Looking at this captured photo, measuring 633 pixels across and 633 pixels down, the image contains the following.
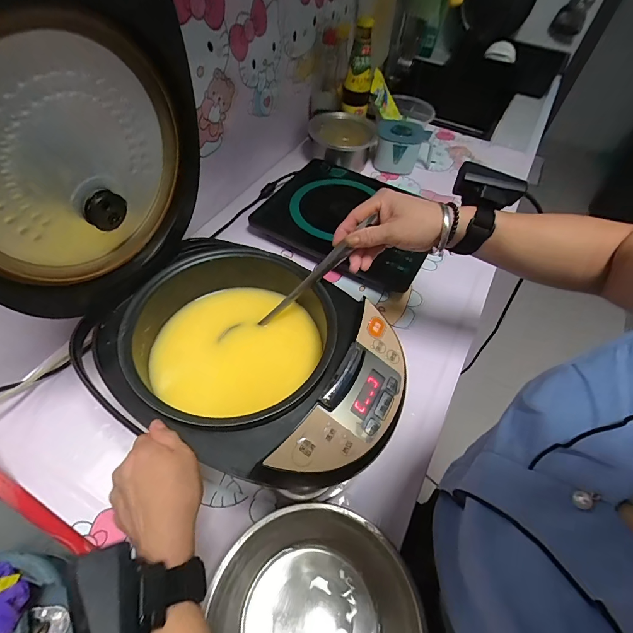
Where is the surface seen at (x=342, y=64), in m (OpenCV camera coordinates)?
(0.060, -0.596, 0.840)

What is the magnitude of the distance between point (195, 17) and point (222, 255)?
370 millimetres

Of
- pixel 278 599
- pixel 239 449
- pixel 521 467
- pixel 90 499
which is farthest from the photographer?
pixel 90 499

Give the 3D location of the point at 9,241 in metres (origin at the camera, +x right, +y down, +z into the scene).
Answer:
(-0.262, -0.064, 0.303)

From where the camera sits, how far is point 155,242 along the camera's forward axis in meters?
0.43

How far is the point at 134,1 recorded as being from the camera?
0.936 ft

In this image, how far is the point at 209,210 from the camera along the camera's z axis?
79.3 centimetres

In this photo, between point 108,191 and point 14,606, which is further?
point 14,606

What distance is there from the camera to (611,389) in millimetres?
228

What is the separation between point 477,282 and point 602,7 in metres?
1.45

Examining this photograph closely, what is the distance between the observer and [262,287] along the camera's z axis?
1.665 ft

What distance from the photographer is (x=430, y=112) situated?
103.3 centimetres

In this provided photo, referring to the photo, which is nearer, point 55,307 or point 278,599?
point 55,307

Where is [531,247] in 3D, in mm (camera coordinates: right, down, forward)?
(235, -76, 389)

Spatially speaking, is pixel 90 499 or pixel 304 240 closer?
pixel 90 499

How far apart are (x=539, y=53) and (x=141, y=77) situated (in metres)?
1.96

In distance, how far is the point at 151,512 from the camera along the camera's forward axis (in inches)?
10.41

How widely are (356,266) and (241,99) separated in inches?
18.55

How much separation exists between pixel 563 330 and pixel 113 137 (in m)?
0.91

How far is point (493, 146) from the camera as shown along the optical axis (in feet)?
3.44

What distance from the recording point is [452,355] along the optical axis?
0.61 m

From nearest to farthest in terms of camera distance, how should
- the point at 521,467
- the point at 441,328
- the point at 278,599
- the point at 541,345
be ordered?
the point at 521,467
the point at 278,599
the point at 441,328
the point at 541,345

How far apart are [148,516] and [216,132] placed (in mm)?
630
